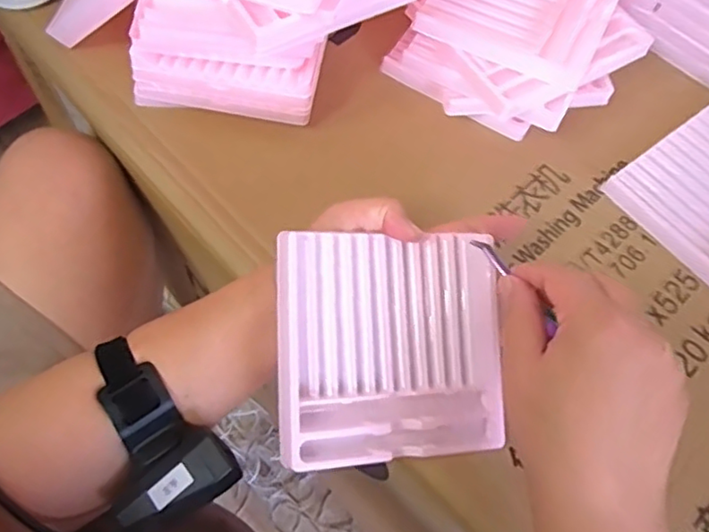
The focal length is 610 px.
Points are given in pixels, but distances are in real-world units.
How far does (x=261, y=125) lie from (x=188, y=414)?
234 mm

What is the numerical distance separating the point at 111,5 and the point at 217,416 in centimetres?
30.6

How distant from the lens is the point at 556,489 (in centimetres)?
31.0

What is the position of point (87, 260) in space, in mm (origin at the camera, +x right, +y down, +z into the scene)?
(-215, -5, 468)

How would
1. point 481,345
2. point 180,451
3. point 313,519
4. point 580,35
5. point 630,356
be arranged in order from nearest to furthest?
point 630,356, point 180,451, point 481,345, point 580,35, point 313,519

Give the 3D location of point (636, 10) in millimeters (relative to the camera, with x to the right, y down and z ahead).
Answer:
(235, -219, 538)

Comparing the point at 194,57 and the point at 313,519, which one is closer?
the point at 194,57

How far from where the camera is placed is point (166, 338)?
375 millimetres

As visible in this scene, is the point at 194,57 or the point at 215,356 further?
the point at 194,57

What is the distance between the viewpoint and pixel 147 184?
1.595ft

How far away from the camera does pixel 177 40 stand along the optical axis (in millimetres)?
424

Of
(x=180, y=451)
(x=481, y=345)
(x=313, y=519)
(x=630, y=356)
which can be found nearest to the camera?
(x=630, y=356)

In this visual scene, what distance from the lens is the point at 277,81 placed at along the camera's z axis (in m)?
0.447

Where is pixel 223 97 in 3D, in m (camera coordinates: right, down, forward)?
(-0.103, -0.132, 0.455)

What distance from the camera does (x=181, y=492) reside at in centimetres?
34.7

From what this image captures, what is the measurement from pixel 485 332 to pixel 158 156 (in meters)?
0.284

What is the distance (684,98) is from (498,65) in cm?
17.6

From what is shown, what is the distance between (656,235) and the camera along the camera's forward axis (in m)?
0.487

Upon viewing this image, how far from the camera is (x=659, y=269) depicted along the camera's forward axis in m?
0.479

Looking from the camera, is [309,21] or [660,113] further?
[660,113]

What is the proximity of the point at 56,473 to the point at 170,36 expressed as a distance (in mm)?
297

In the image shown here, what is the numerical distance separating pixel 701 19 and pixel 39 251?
0.564 metres

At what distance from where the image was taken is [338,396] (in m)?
0.361
